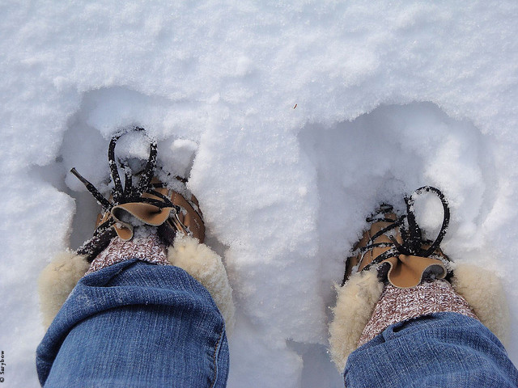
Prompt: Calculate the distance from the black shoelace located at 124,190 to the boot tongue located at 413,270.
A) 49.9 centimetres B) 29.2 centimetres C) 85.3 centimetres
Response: B)

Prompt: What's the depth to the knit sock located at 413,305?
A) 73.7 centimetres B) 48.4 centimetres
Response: B)

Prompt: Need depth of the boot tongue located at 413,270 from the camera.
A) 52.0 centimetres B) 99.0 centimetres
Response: A)

